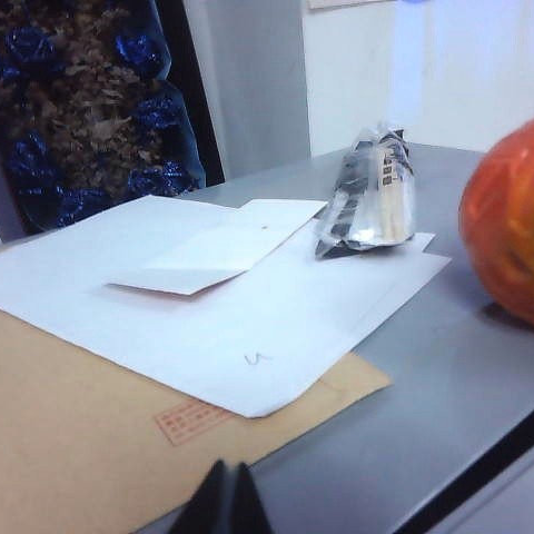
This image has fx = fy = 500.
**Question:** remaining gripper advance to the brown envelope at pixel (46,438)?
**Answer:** 4.1cm

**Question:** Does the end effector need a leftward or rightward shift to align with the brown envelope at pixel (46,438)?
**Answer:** left

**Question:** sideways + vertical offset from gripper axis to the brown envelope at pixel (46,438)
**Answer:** 6.0cm left / 3.7cm down

